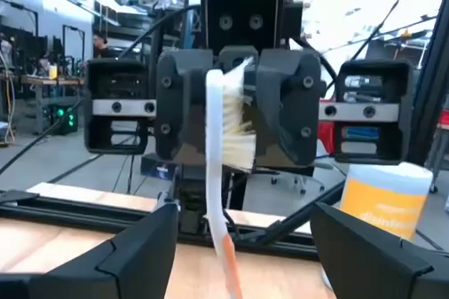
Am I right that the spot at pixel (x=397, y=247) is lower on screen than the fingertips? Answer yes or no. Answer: Yes.
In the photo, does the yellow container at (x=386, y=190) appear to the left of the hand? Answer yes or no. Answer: No
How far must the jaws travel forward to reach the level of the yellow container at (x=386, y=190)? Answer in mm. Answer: It's 252 millimetres.
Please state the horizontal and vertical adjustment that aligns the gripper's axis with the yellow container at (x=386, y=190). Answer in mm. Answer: It's 218 millimetres to the right and 110 millimetres down.
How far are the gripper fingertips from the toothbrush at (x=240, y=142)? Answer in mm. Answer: Something like 29 millimetres.
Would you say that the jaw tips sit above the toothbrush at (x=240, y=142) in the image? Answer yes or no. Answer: No.
